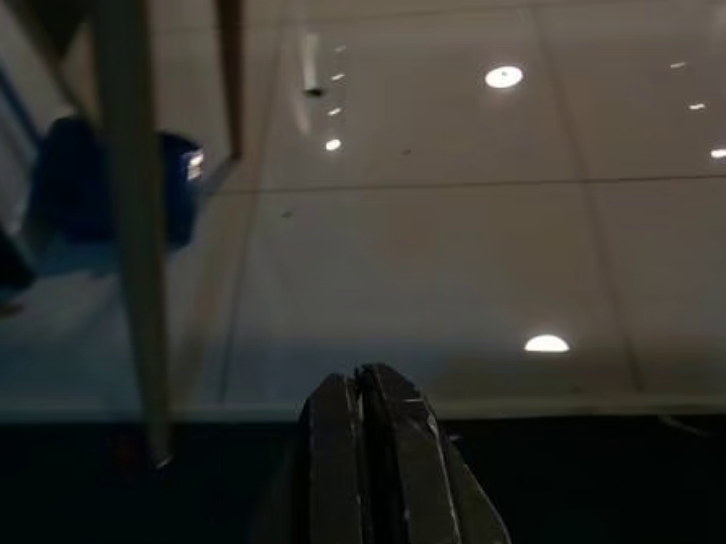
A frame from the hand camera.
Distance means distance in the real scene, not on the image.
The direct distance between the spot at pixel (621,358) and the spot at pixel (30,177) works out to 97.7 centimeters.
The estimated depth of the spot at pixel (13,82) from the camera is 107.5 centimeters.
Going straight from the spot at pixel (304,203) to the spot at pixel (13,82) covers 51.8 centimeters.
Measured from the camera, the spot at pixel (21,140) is 108.9 centimeters away.
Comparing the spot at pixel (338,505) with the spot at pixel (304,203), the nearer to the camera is the spot at pixel (338,505).
